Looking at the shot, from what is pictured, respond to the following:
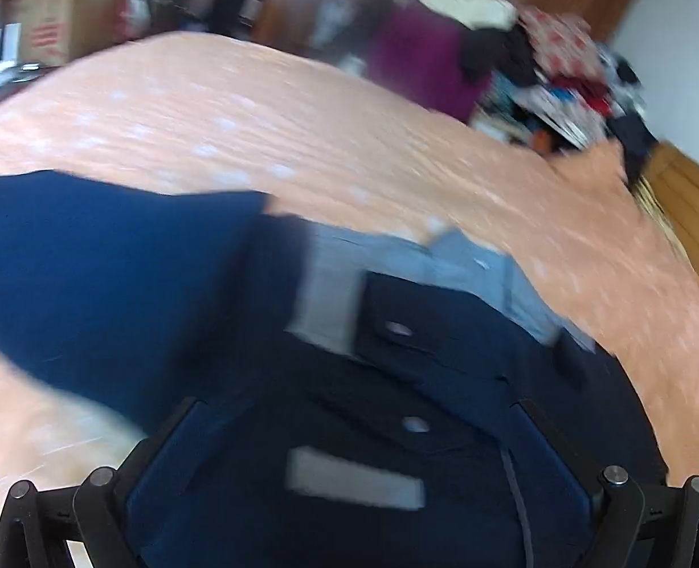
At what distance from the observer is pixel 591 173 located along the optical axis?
1092mm

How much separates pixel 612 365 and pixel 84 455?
1.958 ft

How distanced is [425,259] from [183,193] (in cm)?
26.8

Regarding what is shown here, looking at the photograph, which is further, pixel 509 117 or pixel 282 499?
pixel 509 117

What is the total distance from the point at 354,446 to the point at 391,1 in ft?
5.859

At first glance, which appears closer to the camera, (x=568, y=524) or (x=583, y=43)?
(x=568, y=524)

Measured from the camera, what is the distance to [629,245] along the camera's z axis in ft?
2.523

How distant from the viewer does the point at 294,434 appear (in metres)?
0.191

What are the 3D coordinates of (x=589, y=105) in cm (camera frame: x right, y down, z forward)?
(110.4, -85.0, 120.7)

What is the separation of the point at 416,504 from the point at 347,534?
1.92 inches

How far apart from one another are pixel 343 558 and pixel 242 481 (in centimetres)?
6.9

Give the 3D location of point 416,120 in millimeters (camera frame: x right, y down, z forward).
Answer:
(173, -430, 847)

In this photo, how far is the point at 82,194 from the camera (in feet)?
0.829

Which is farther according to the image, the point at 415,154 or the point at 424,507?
the point at 415,154

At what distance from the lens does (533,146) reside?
4.370ft

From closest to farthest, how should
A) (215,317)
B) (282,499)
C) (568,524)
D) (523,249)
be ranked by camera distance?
(568,524) < (282,499) < (215,317) < (523,249)

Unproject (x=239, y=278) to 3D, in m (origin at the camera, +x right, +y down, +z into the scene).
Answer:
(-0.081, -0.005, 0.251)

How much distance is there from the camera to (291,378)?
219mm

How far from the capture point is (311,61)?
94.7 cm

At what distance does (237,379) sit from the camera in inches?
7.96

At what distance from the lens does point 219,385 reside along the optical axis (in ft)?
0.638

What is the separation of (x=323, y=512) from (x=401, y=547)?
0.166 feet

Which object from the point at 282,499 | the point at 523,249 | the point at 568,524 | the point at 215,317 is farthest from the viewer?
the point at 523,249
